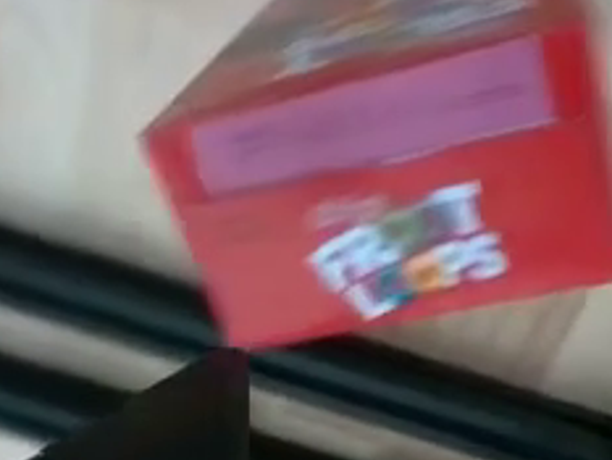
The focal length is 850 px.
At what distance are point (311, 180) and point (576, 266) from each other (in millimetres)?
43

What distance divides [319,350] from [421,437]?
0.149 feet

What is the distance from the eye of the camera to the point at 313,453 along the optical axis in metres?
0.305

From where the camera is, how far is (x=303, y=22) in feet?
0.592

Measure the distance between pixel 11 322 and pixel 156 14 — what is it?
0.123 m

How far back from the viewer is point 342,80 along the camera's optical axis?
124mm

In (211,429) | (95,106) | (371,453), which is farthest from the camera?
(371,453)

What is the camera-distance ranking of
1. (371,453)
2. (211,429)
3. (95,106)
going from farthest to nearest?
(371,453) → (95,106) → (211,429)

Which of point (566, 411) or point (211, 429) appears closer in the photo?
point (211, 429)

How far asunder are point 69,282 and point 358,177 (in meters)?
0.179

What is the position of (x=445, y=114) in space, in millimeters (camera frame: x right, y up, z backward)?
(20, 16, -121)

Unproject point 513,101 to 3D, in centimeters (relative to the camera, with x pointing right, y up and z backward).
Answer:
(2.9, 1.8, -11.8)

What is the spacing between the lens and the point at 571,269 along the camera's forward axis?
0.129 metres

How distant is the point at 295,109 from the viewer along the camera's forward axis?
12.6cm

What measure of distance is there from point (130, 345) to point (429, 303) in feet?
0.563

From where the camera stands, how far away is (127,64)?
10.19 inches

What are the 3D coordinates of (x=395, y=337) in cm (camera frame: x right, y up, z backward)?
(3.1, -3.7, -28.6)

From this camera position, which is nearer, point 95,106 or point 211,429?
point 211,429

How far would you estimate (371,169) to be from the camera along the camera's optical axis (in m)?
0.126

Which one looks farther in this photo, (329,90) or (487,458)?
(487,458)

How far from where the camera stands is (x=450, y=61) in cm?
11.9

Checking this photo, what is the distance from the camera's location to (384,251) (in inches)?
5.18

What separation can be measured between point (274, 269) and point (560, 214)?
46 millimetres
